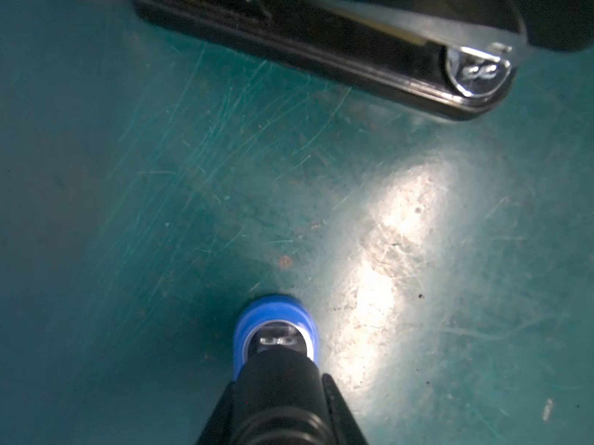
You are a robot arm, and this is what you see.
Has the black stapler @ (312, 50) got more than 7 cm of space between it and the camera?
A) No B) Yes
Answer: B
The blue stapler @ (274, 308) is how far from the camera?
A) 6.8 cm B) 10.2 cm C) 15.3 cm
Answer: B
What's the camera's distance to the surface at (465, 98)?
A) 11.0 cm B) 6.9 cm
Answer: A
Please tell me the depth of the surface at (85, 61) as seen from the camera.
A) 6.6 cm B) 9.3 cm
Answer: B
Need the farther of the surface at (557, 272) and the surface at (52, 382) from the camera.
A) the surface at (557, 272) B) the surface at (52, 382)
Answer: A
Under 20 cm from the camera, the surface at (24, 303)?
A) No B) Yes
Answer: B
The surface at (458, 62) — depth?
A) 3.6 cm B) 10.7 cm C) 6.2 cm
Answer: B
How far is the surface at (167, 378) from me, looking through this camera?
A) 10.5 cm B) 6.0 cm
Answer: A
